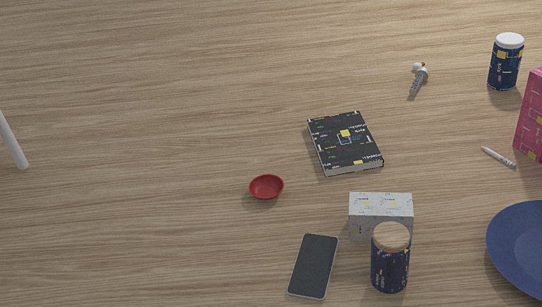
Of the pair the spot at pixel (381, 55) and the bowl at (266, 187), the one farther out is the spot at pixel (381, 55).
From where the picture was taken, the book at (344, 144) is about 1.29 metres away.
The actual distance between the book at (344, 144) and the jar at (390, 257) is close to 0.44 metres.
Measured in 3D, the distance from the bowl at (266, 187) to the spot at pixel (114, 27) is 1.14 metres.
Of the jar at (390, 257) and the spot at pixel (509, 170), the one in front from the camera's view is the jar at (390, 257).
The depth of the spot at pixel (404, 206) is 1.04 metres.
